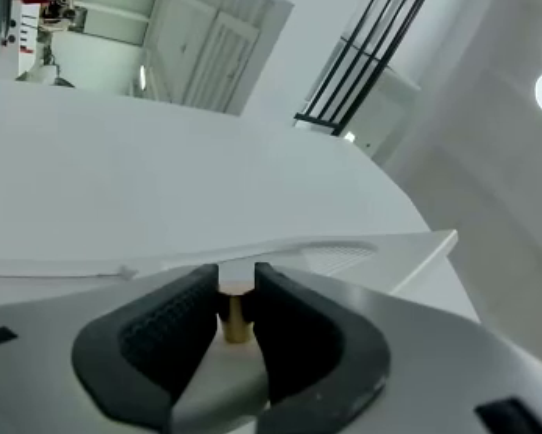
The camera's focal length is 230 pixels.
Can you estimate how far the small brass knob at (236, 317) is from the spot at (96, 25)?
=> ~712 cm
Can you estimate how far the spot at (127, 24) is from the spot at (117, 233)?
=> ~661 cm
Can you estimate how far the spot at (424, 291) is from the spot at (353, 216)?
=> ~50 cm
